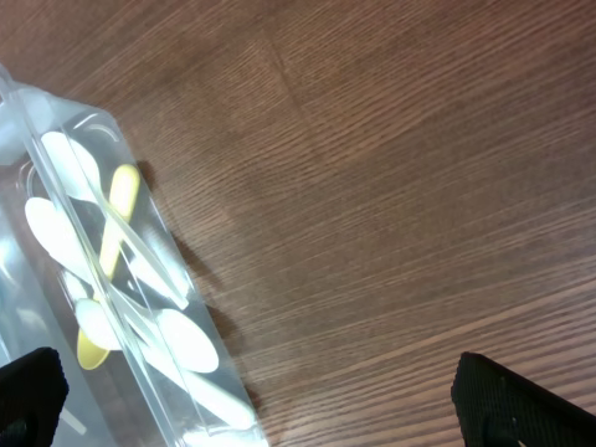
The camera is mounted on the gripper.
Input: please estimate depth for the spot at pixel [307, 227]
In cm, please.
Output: Around 26.6 cm
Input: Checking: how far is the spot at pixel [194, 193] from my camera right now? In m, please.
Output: Around 0.280 m
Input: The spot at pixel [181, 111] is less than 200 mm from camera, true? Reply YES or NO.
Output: NO
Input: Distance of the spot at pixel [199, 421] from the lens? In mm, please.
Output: Around 302 mm
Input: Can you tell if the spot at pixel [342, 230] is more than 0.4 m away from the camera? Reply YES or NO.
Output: NO
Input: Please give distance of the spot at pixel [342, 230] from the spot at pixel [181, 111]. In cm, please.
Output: Around 13.7 cm
